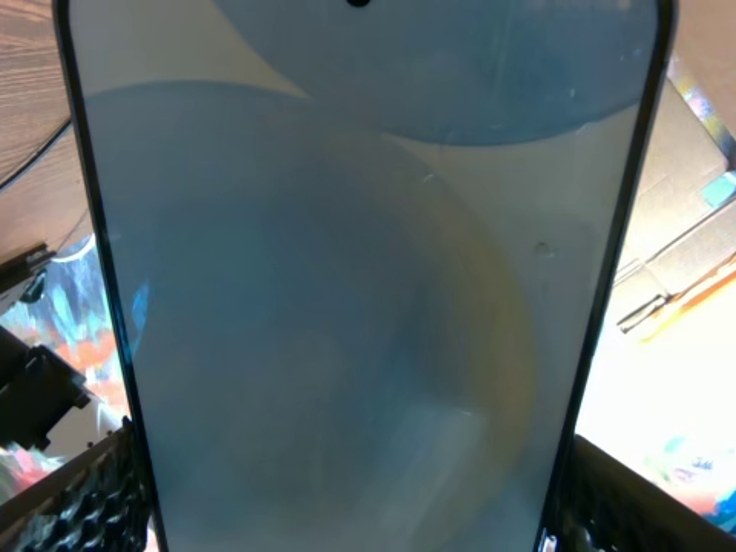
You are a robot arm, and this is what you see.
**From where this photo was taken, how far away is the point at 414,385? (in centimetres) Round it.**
Approximately 8 cm

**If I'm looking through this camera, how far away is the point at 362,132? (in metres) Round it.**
Approximately 0.07 m

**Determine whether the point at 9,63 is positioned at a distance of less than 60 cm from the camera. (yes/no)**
Yes

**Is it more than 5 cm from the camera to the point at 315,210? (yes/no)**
Yes

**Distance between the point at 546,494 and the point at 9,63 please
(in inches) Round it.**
Approximately 14 in

